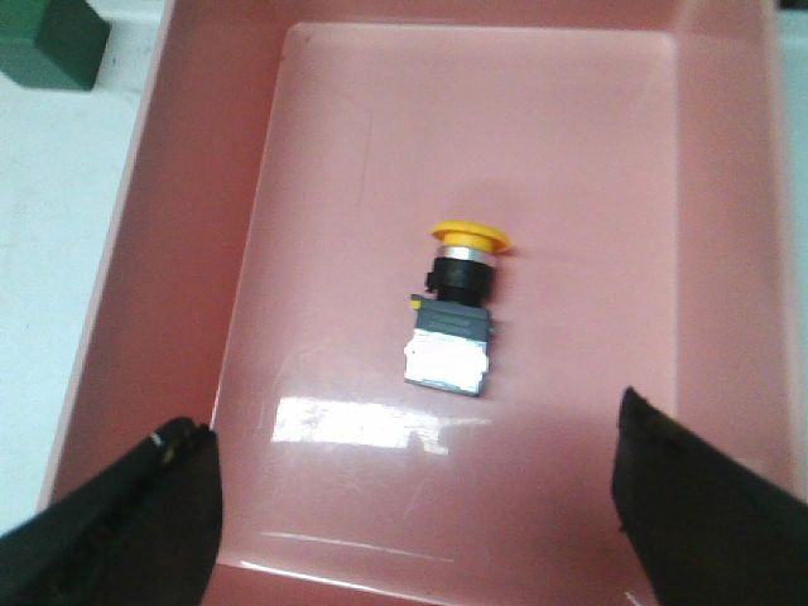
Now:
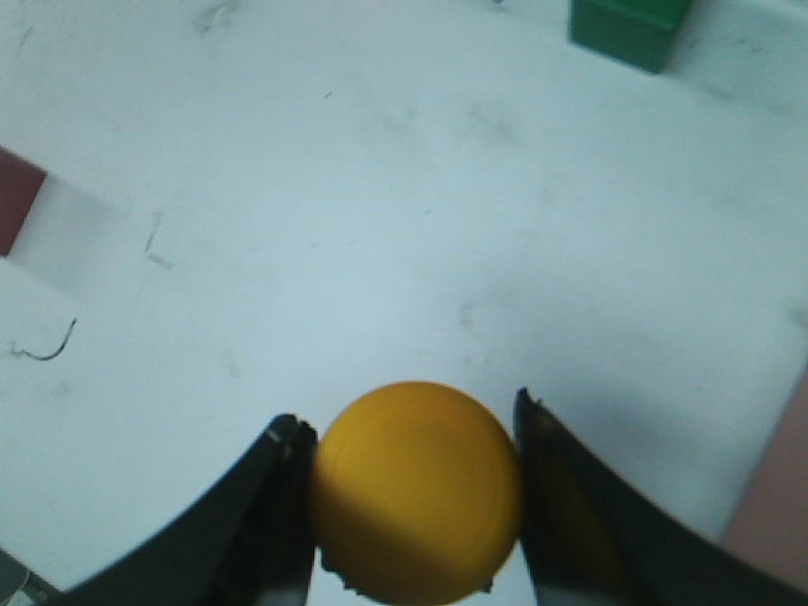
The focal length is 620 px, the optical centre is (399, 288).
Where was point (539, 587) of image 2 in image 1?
on the gripper
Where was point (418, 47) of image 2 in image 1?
out of view
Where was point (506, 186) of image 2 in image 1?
out of view
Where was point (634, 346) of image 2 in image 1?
hidden
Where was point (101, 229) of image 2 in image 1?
out of view
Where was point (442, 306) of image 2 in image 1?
out of view
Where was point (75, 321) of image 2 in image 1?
out of view
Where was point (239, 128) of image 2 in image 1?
out of view
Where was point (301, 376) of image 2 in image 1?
out of view
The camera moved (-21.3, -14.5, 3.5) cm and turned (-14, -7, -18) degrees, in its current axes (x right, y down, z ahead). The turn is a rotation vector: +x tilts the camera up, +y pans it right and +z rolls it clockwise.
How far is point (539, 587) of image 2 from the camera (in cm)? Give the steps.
Same point in image 1: it moves with the camera, so can't triangulate
Estimated depth ≈ 6.9 cm
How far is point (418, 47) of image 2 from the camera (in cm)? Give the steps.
Same point in image 1: out of view, so can't triangulate
Estimated depth ≈ 33.8 cm
